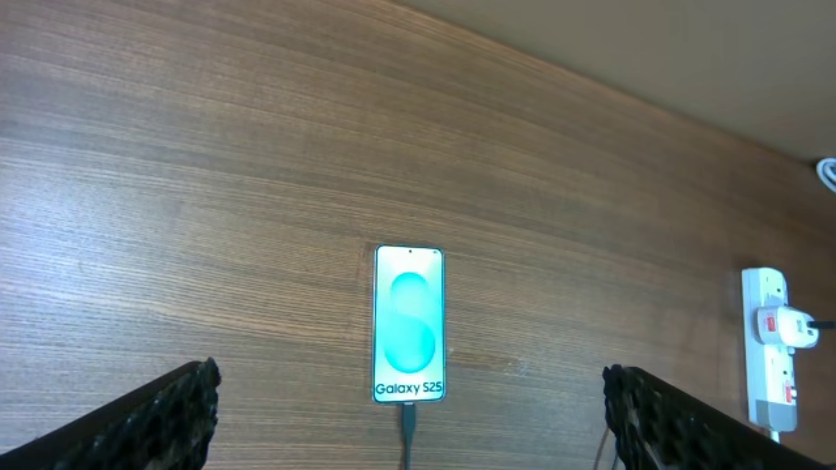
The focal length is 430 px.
To stack the phone on top of the socket, which way across the picture must the phone be moved, left or right? Answer in JSON.
=> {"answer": "right"}
Going straight to the phone from the socket, does the wrist move toward the image's left or right side? Answer in JSON.
=> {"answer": "left"}
